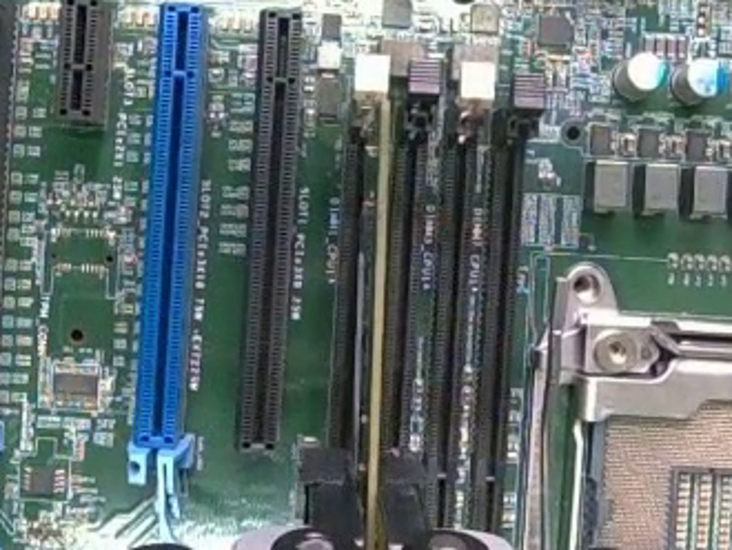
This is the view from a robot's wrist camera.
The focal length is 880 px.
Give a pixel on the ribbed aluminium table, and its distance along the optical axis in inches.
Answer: Not in the image.
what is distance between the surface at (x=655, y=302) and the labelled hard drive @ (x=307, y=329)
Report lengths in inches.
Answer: No labelled hard drive visible.
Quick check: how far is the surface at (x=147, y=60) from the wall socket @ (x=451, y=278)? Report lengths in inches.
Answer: No wall socket in view.
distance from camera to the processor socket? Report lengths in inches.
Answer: 7.7
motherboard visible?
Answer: Yes.
